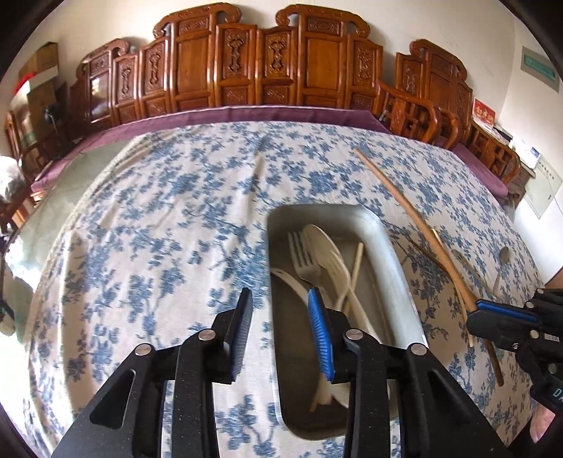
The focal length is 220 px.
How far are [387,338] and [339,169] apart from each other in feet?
0.968

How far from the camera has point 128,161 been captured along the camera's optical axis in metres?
0.383

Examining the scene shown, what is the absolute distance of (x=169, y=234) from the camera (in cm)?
25.7

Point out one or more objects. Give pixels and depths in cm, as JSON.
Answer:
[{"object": "spoon", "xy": [322, 239], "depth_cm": 23.7}, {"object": "slim cream chopstick", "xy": [356, 264], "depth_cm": 23.3}, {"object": "metal tray", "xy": [393, 253], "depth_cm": 18.8}, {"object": "worktop", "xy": [158, 197], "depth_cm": 30.4}, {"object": "fork", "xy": [299, 253], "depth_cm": 23.7}]

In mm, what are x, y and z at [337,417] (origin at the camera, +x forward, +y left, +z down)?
(136, -49, 154)

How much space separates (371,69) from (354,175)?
3.397 ft

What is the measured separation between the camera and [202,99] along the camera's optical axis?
0.945m

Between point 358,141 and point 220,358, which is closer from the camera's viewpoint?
point 220,358

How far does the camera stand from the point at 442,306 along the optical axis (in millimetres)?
205

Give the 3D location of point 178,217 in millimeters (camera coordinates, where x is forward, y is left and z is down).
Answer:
(277, 144, -32)

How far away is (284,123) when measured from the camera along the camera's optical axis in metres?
0.506

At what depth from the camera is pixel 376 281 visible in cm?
22.0

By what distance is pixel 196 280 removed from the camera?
0.717 feet

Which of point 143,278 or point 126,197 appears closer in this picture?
point 143,278

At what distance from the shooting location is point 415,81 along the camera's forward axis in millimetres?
859

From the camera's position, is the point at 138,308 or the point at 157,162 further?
the point at 157,162

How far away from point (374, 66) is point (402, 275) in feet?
4.185

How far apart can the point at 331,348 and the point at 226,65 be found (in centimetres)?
126.5
